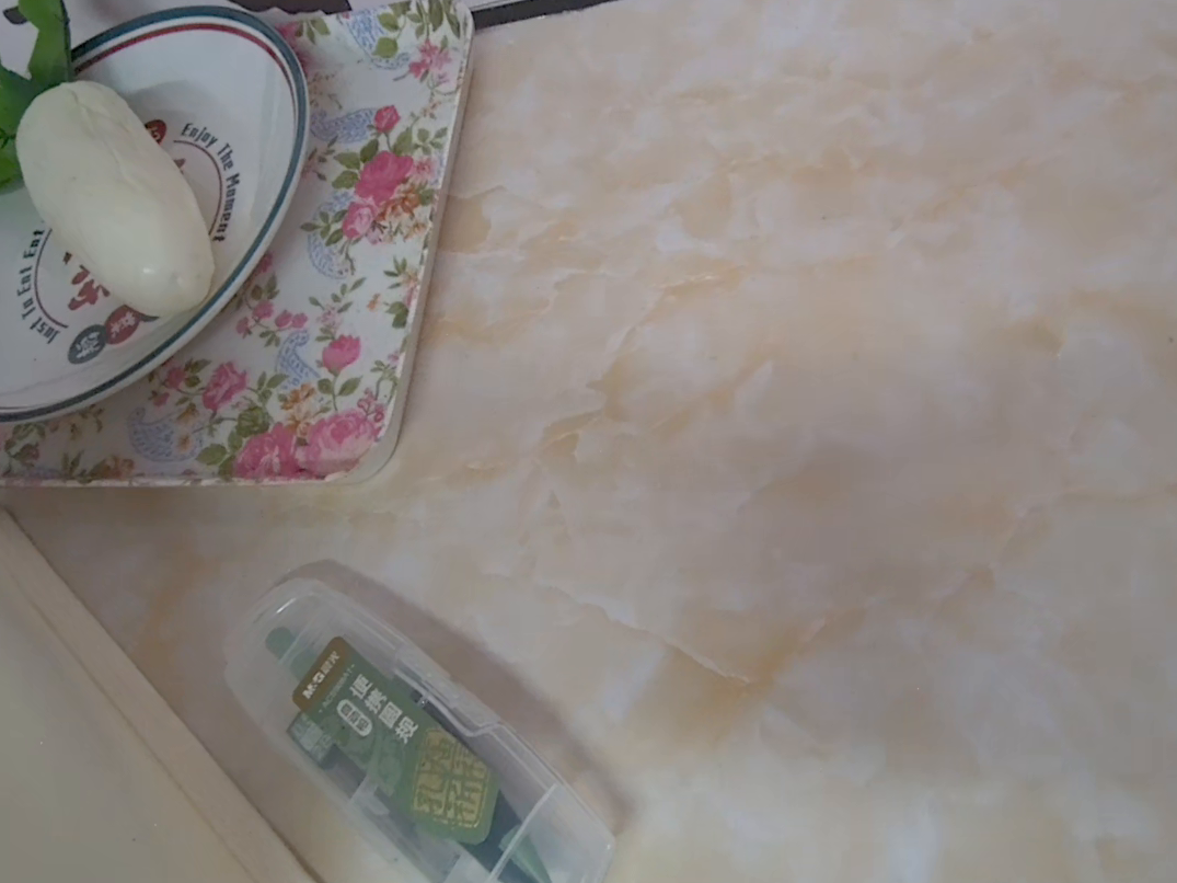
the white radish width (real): 5.0 centimeters
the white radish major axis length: 10.7 centimeters
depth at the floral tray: 27.9 centimeters
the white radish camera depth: 26.8 centimeters
